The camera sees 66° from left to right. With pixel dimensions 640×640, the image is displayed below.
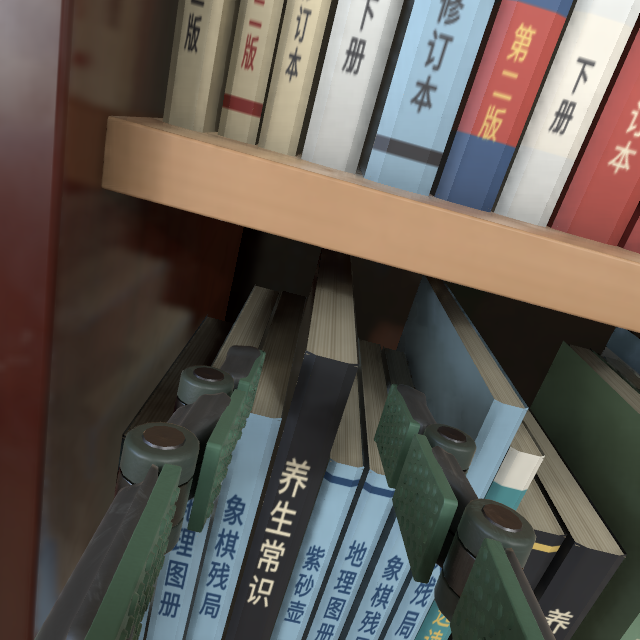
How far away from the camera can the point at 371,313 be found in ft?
1.527

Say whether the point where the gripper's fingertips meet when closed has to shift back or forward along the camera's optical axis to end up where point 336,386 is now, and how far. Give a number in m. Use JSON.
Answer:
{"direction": "forward", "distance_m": 0.027}

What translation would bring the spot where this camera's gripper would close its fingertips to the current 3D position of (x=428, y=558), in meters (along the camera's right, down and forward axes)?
(0.026, 0.024, -0.048)

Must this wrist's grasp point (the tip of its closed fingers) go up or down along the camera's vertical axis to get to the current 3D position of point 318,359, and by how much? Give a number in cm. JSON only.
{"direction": "up", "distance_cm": 1.9}

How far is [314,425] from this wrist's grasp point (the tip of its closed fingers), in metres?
0.035

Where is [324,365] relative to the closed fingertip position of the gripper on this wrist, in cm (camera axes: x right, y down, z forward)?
(0.1, -1.6, 2.3)

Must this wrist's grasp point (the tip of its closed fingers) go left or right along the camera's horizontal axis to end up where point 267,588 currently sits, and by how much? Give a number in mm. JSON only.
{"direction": "left", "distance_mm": 26}

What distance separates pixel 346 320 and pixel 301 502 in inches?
3.34

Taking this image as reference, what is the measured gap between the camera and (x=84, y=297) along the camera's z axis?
0.148 m

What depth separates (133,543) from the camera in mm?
78

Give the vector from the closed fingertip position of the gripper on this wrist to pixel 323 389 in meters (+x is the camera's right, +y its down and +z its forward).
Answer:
(0.001, -0.007, 0.027)

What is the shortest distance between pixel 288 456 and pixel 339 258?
0.169 m

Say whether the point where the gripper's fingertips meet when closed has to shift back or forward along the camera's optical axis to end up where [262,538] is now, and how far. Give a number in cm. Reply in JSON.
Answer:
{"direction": "forward", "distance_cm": 5.7}

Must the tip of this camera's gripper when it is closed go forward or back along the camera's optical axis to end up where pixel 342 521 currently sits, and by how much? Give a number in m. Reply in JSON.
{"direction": "forward", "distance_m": 0.060}

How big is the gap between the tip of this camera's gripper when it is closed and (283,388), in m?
0.061

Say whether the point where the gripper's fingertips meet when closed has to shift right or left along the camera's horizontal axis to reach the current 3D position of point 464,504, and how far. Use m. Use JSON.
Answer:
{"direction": "right", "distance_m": 0.035}

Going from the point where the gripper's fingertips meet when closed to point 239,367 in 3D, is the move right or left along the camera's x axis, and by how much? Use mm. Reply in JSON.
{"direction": "left", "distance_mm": 26}

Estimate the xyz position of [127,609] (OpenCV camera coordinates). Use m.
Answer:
(-0.026, 0.040, 0.067)

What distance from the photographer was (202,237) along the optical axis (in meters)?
0.286
